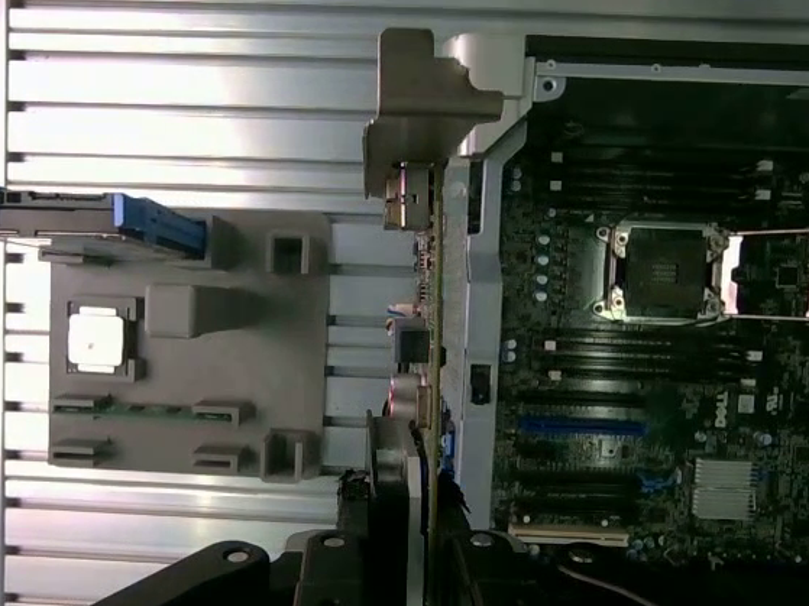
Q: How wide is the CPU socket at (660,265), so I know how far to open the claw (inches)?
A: Just about 3.2 inches.
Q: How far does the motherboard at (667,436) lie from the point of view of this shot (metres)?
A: It's 0.423 metres away.
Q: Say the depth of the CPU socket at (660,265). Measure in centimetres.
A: I'd say 41.6 centimetres.
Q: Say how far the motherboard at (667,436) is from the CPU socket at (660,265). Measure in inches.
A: I get 5.0 inches.
